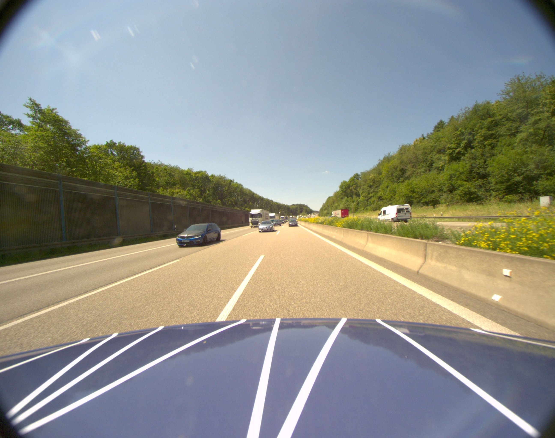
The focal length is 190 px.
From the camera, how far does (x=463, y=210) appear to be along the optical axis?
29418mm

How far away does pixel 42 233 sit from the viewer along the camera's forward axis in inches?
450

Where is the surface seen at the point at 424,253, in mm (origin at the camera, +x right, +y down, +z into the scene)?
(3582, 787, 4774)

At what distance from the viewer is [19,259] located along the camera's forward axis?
31.8 ft

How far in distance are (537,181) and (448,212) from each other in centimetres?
925

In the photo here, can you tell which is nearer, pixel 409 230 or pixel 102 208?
pixel 409 230

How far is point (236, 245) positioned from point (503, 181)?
3689cm

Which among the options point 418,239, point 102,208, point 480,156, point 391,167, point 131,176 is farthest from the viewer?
point 391,167

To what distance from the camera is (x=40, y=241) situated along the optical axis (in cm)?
1125

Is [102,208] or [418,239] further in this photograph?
[102,208]

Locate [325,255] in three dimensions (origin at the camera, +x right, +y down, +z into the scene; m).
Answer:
(2.05, 1.50, 8.44)

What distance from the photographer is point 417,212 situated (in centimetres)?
2352

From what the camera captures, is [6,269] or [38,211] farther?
[38,211]

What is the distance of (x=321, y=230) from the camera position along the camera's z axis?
64.1ft

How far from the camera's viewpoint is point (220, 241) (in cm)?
1543

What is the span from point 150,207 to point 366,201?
7689 centimetres

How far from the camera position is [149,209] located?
66.7 ft

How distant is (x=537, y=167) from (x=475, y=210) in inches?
278

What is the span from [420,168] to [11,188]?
66752 millimetres

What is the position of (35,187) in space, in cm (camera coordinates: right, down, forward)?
(-1408, -198, 1127)

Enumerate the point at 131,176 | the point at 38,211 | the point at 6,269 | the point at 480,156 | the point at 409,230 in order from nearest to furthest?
the point at 409,230 < the point at 6,269 < the point at 38,211 < the point at 480,156 < the point at 131,176

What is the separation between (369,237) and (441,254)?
3841 mm

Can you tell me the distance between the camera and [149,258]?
31.2 feet
